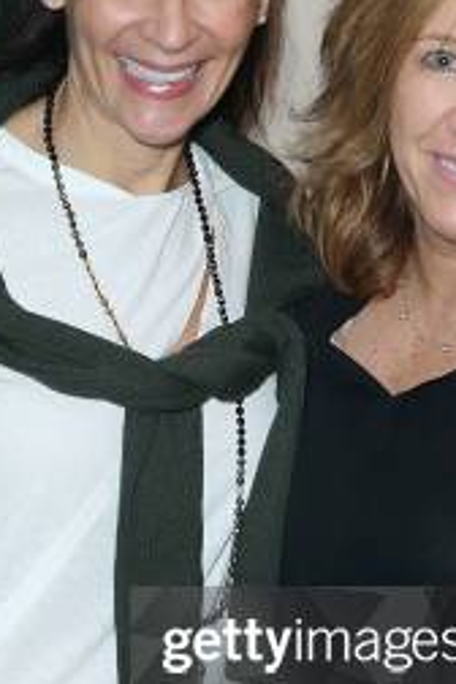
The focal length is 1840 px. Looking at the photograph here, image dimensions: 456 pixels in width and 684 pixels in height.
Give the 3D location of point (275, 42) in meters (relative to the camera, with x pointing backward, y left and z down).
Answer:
(-2.03, -0.05, -0.33)

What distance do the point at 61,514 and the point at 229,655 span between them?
26cm

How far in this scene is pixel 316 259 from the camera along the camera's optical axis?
1826 mm

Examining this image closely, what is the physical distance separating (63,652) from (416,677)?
329 millimetres

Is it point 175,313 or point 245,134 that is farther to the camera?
point 245,134

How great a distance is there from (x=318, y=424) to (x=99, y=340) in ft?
0.95

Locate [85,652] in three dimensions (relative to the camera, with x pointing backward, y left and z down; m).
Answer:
(-1.51, 0.12, 0.26)

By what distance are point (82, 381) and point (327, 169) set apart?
447 millimetres

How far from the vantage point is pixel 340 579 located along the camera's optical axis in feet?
5.39

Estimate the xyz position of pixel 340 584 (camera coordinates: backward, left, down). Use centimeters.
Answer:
(-164, -10, 22)

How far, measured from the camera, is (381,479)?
1628mm

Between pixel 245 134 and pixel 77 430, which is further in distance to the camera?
pixel 245 134

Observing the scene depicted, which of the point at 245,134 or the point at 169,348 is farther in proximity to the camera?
the point at 245,134

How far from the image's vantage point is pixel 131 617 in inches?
59.2

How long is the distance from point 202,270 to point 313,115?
0.91ft

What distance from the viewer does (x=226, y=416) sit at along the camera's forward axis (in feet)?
5.39

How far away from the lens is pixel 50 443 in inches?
59.1

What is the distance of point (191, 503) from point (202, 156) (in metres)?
0.39

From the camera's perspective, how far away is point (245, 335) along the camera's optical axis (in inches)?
64.2

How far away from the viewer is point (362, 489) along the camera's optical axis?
1637 millimetres

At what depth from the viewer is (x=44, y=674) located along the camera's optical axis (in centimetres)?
150
